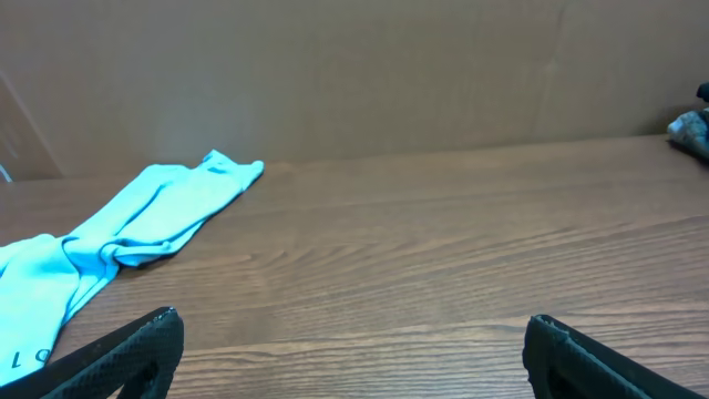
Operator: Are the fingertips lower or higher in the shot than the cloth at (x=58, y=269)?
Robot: Lower
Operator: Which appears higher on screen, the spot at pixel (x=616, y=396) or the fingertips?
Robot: The fingertips
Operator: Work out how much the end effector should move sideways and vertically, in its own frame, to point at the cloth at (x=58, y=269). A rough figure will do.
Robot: Left 12 in, then down 6 in
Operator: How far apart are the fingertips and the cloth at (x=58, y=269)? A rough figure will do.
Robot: Approx. 16 in
